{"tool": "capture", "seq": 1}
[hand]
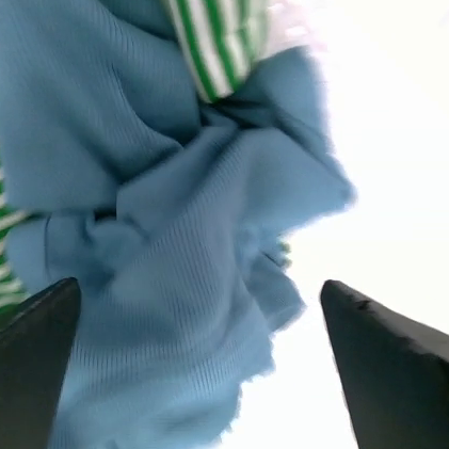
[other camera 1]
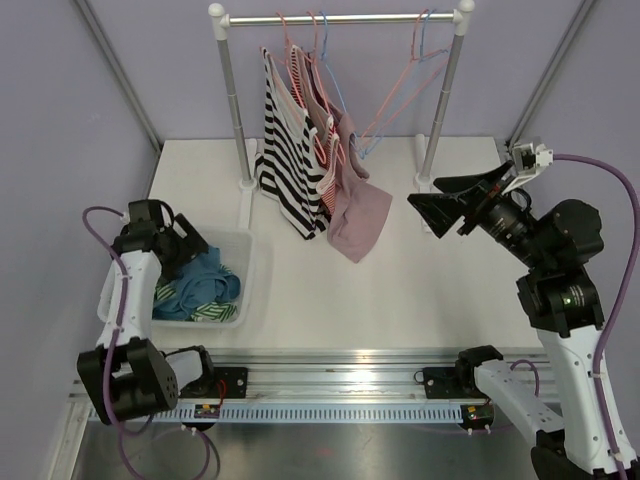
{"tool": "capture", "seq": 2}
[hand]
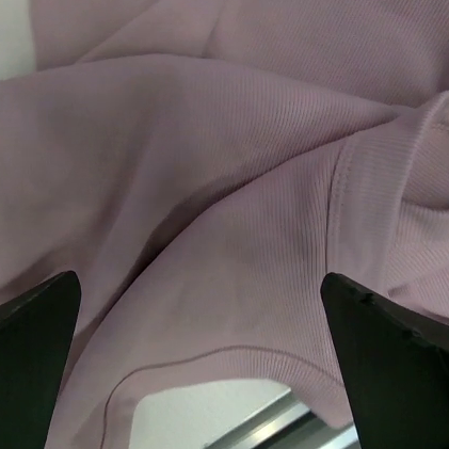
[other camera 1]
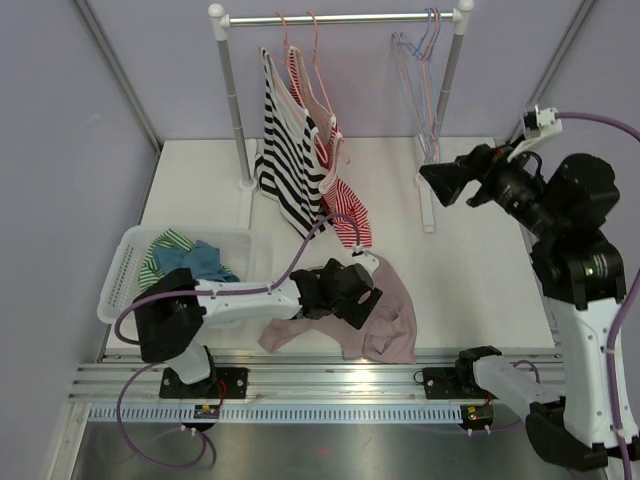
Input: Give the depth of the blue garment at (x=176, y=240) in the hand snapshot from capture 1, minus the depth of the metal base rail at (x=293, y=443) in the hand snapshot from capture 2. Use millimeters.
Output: -82 mm
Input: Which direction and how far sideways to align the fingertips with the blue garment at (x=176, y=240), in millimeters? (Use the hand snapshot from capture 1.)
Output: 10 mm left
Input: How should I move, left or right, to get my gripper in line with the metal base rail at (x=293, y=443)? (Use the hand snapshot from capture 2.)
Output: right
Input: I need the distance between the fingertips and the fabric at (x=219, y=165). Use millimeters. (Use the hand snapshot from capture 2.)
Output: 46 mm
